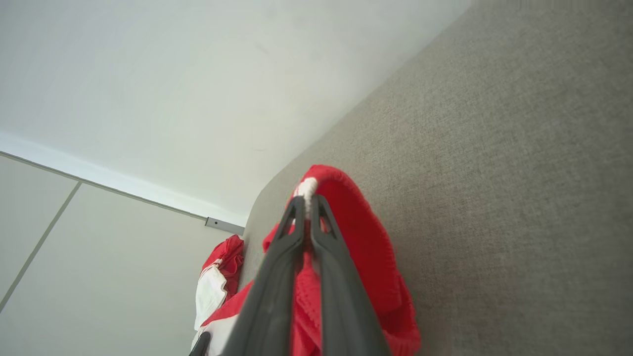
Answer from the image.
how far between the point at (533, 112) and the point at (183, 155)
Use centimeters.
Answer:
about 79.0 centimeters
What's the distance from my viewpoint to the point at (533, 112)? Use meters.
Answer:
about 0.123 meters
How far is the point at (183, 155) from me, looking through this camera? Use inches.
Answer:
about 28.7 inches
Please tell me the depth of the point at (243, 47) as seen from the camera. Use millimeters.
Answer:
about 423 millimeters
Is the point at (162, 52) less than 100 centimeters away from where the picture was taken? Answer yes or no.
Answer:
yes
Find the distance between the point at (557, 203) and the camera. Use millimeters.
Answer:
about 103 millimeters
